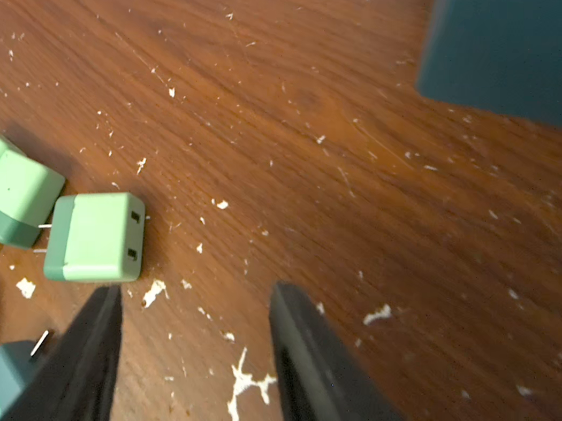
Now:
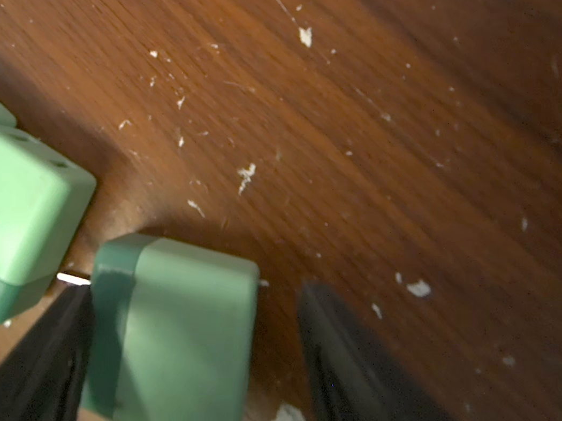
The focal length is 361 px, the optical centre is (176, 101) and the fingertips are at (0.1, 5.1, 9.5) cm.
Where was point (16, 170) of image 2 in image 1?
[22, 166]
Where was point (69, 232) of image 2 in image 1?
[50, 202]
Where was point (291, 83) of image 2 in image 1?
[165, 115]
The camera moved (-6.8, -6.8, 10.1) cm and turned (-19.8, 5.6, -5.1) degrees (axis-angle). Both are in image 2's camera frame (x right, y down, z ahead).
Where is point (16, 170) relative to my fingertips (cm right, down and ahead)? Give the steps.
Match in image 1: (22, 166)
Lens distortion: small
Corrected for the turn = (22, 166) rotated by (19.8, -5.6, 5.1) degrees = (-23, 24)
Shift in y = 24 - 170 = -146 px
Pixels from centre = 24 - 101 = -77 px
Depth = (focal length × move down - pixels from centre × move ahead) / shift = (361 × (-6.8) - (-77) × 10.1) / (-146) = (-2454.8 - (-777.7)) / (-146) = -1677.1 / (-146) = 11.5 cm
Right of the camera = (x - centre x) × depth / focal length = (16 - 176) × 11.5 / 361 = -5.1 cm
Down from the camera = (y - centre y) × depth / focal length = (170 - 101) × 11.5 / 361 = 2.2 cm
From the fingertips = (right, down, depth) - fingertips = (-5.1, 2.2, 11.5) - (0.1, 5.1, 9.5) = (-5.2, -2.9, 2.0) cm
Between the fingers? no
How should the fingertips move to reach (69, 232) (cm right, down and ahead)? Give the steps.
Match in image 1: (50, 202)
Lens distortion: small
Corrected for the turn = (50, 202) rotated by (19.8, -5.6, 5.1) degrees = (10, 63)
Shift in y = 63 - 232 = -169 px
Pixels from centre = 63 - 101 = -38 px
Depth = (focal length × move down - pixels from centre × move ahead) / shift = (361 × (-6.8) - (-38) × 10.1) / (-169) = (-2454.8 - (-383.8)) / (-169) = -2071 / (-169) = 12.3 cm
Right of the camera ≈ -3.6 cm
Down from the camera ≈ 4.1 cm
From the fingertips = (right, down, depth) - fingertips = (-3.6, 4.1, 12.3) - (0.1, 5.1, 9.5) = (-3.7, -1.0, 2.8) cm
Between the fingers? no
